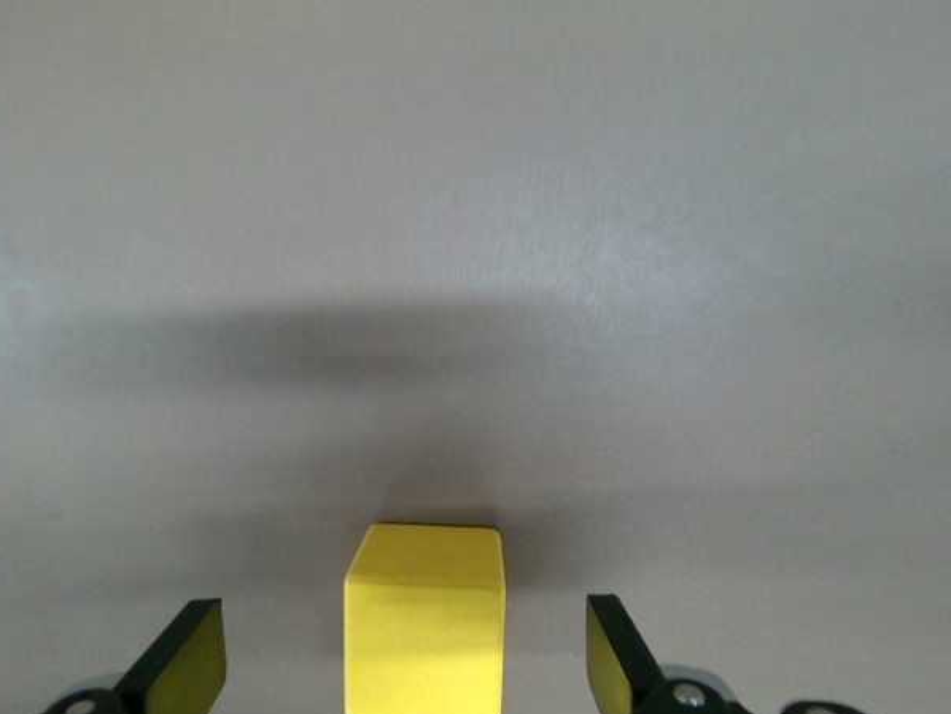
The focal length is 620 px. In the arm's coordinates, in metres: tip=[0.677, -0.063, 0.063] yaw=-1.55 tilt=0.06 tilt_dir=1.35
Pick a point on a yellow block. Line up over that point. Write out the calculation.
Yellow block: pixel (426, 584)
Spot straight below the gripper: (417, 559)
Offset right in the picture: about 0.003 m
Offset up in the picture: about -0.004 m
Picture right, in the arm's axes = (cos(yaw), sin(yaw)) = (cos(-1.55), sin(-1.55)) = (0.021, -1.000)
Picture up, in the arm's axes = (-sin(yaw), cos(yaw)) = (1.000, 0.021)
Move = offset right * picture right + offset up * picture up = 0.003 * (0.021, -1.000) + (-0.004) * (1.000, 0.021) = (-0.004, -0.003) m
Goal = tip + move = (0.677, -0.063) + (-0.004, -0.003) = (0.673, -0.066) m
Distance to move = sqrt((-0.004)^2 + (-0.003)^2) = 0.005 m
Lined up to begin with (within 0.02 m)? 0.005 < 0.02, so yes
